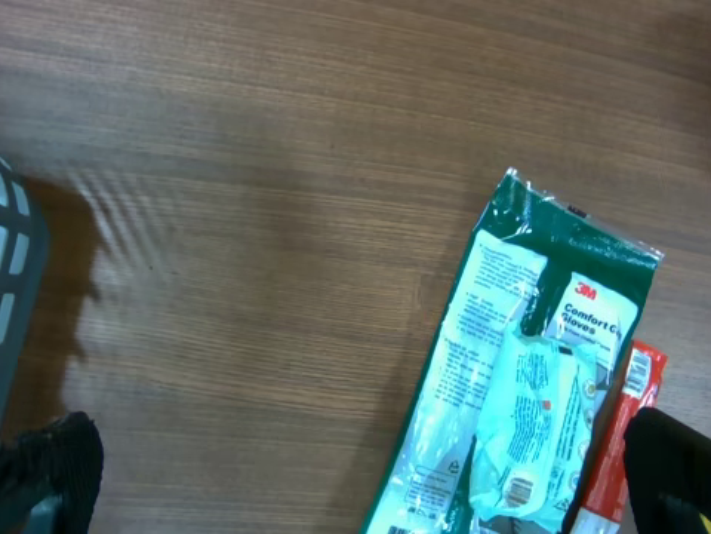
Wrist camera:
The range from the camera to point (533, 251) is 32 cm.
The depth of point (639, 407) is 33 cm.
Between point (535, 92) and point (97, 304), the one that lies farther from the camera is point (535, 92).
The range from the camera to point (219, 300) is 31 cm.
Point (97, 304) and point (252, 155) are 14 cm apart.
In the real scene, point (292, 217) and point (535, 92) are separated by 20 cm, point to point.
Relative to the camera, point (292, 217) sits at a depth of 32 cm.
